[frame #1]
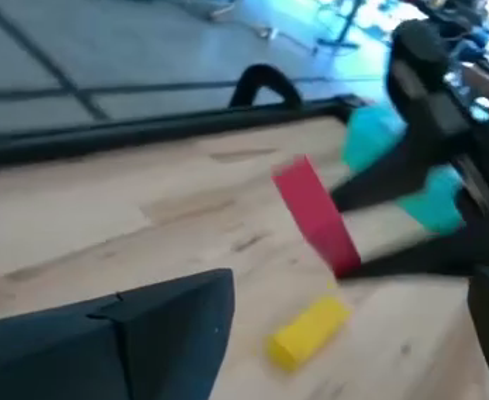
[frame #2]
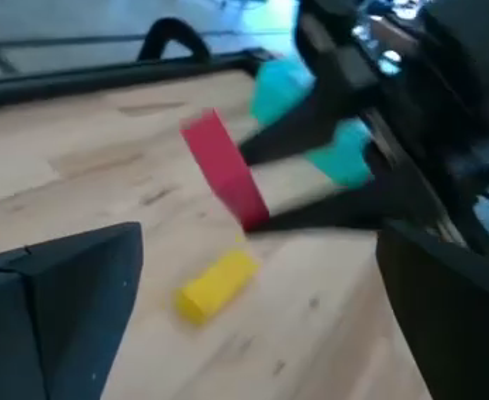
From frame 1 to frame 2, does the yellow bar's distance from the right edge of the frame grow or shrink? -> grow
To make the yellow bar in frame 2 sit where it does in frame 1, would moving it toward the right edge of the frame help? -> yes
